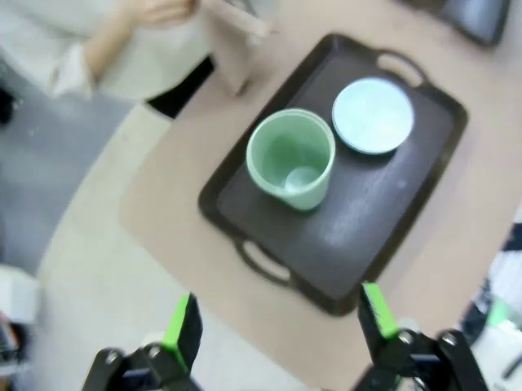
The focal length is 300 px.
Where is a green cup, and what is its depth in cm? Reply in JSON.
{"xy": [291, 159], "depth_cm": 40.5}
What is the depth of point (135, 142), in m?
1.626
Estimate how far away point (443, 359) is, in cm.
7.3
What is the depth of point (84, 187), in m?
1.665
